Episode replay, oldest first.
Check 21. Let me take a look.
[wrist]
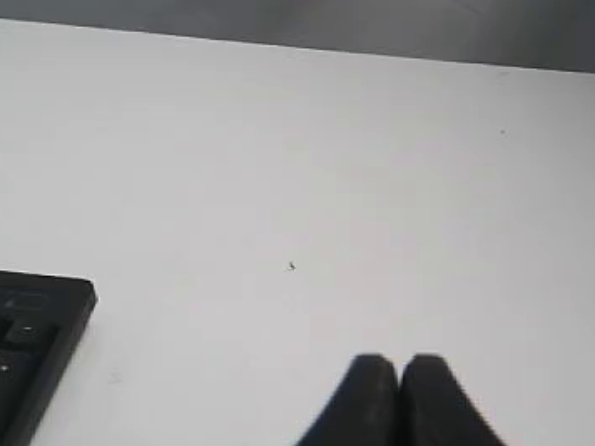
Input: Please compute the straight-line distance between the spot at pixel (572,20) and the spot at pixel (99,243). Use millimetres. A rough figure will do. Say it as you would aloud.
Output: five hundred eighty-eight millimetres
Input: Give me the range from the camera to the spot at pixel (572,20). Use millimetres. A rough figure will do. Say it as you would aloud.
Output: eight hundred twenty-six millimetres
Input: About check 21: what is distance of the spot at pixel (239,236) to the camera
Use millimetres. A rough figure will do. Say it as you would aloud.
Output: four hundred forty-eight millimetres
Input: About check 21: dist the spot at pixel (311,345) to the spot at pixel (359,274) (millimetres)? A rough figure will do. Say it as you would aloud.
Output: sixty millimetres
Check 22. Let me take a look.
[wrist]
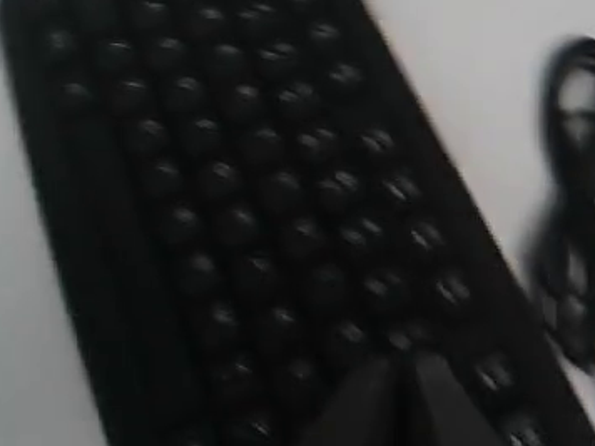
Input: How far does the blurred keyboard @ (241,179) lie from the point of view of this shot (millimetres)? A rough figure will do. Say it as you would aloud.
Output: two hundred ninety-one millimetres
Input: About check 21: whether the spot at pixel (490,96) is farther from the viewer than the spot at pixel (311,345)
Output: yes
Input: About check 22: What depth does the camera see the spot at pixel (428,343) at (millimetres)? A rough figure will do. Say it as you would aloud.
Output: two hundred fifty-three millimetres
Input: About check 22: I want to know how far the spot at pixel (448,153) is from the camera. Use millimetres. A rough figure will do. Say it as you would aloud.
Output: two hundred ninety-eight millimetres
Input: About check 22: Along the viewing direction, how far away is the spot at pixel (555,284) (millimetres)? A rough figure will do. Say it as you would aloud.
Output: two hundred sixty-two millimetres
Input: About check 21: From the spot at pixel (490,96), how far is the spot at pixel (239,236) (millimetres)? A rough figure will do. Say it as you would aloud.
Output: two hundred sixty-seven millimetres
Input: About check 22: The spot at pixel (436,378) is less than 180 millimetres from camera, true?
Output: yes
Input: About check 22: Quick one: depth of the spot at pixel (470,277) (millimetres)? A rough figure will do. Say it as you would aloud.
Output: two hundred fifty-seven millimetres
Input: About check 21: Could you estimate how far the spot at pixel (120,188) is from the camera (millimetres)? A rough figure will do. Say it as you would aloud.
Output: four hundred eighty-two millimetres
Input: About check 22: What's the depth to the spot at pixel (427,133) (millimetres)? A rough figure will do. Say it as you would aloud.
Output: two hundred eighty-one millimetres
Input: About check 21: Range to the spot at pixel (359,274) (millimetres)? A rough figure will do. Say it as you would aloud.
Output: four hundred twenty-five millimetres
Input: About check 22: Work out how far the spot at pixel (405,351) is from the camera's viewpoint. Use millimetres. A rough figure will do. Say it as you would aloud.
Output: two hundred fifty-five millimetres
